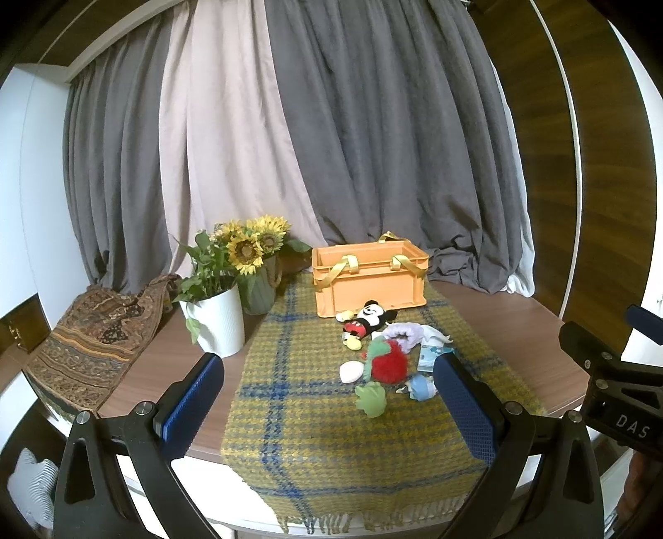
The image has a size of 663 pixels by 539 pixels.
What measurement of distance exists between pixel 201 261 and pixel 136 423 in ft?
1.532

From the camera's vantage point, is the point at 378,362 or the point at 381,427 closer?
the point at 381,427

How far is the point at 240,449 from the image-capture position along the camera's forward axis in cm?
29.7

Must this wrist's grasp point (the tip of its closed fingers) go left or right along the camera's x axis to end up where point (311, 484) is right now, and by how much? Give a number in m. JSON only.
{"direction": "left", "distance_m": 0.026}

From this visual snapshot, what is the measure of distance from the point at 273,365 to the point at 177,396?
432 mm

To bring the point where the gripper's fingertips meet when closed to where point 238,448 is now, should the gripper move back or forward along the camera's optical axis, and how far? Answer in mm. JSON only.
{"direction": "forward", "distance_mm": 169}

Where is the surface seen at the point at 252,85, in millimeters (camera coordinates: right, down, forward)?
(-232, -599, 583)

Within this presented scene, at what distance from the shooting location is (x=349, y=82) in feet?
1.854

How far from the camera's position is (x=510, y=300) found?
620 millimetres

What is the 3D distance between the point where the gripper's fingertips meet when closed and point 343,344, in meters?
0.416

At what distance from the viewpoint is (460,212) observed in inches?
26.85

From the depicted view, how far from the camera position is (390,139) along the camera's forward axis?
0.634m

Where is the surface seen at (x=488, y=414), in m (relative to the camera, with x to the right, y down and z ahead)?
(0.052, 0.043, 0.062)

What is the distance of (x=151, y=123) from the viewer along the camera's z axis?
60.0 centimetres

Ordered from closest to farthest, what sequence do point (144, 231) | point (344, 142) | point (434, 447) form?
point (434, 447) → point (344, 142) → point (144, 231)

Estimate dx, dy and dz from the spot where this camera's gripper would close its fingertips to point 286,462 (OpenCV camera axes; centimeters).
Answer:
(-5.7, 21.4, 15.5)

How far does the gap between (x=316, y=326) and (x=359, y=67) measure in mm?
780

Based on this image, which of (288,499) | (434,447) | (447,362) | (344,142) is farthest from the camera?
(344,142)

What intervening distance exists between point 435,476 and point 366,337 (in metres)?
0.331

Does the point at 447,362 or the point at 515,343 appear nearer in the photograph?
the point at 447,362

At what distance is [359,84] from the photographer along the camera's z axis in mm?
594

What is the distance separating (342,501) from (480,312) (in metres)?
0.549

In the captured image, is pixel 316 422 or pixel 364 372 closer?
pixel 316 422

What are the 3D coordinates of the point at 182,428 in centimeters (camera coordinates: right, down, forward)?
(-5.0, 5.0, 6.6)

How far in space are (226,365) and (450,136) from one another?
2.693 ft

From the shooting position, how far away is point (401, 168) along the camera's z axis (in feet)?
2.190

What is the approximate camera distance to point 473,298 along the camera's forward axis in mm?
661
